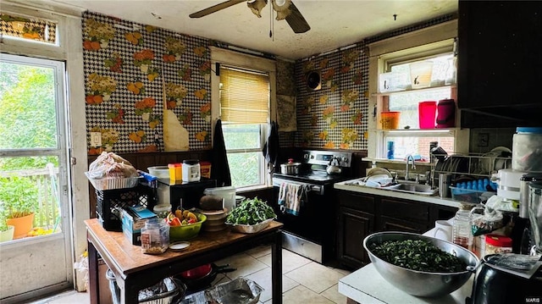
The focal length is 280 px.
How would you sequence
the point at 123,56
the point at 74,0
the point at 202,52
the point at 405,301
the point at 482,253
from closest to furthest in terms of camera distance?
1. the point at 405,301
2. the point at 482,253
3. the point at 74,0
4. the point at 123,56
5. the point at 202,52

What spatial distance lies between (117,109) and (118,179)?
1.27 meters

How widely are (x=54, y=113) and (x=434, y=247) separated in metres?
3.04

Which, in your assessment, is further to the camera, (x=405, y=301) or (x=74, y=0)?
(x=74, y=0)

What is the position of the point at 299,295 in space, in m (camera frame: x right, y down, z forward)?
(0.26, 1.30, 2.49)

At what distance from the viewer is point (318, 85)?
12.7ft

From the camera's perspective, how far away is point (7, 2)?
219 cm

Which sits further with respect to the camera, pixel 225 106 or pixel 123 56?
pixel 225 106

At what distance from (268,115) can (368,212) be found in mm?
1942

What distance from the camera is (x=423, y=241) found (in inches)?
43.0

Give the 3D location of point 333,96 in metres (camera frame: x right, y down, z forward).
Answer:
(0.84, -0.74, 3.71)

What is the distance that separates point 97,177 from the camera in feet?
5.62

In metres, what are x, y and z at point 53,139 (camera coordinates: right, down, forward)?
(-1.98, -0.12, 2.51)

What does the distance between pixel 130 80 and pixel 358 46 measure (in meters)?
2.62

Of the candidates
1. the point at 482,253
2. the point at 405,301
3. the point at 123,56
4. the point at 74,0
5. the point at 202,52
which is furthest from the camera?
the point at 202,52

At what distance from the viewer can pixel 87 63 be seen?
8.37 feet

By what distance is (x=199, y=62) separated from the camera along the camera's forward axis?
3260 millimetres

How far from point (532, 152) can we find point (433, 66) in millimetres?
1877

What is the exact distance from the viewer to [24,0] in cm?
225

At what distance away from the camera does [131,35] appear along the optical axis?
9.13 ft

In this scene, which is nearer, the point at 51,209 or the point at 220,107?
the point at 51,209

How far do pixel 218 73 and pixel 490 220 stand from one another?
120 inches

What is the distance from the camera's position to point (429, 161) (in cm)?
282
